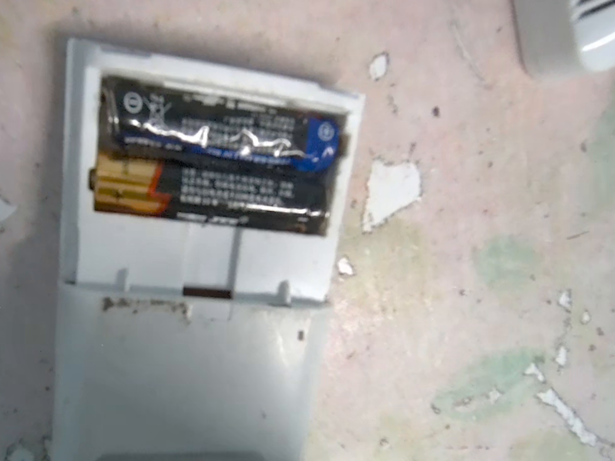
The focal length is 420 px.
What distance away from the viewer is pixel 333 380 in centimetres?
11.0

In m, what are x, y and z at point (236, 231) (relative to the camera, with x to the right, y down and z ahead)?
(-0.013, 0.000, 0.076)

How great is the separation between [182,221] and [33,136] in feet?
0.113

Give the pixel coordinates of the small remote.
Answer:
[191, 351]

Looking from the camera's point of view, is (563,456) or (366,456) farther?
(563,456)

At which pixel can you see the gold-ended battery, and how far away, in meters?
(210, 194), 0.073 meters

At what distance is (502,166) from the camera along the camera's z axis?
12.2 cm

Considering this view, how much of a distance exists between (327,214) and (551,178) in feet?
0.234

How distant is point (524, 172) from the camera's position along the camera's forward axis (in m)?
0.125

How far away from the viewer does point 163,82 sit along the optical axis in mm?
68

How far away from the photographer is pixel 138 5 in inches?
3.15

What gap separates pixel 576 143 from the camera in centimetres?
13.0

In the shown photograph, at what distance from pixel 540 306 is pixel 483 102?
0.056 m

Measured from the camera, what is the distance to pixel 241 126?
0.245ft

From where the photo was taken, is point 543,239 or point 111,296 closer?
point 111,296

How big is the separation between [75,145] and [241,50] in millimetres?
40

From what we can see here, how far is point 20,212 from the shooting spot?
74 mm

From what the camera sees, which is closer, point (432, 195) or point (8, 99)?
point (8, 99)

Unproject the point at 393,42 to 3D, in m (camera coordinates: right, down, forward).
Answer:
(0.016, -0.036, 0.104)

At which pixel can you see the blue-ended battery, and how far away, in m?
[224, 133], 0.073 m
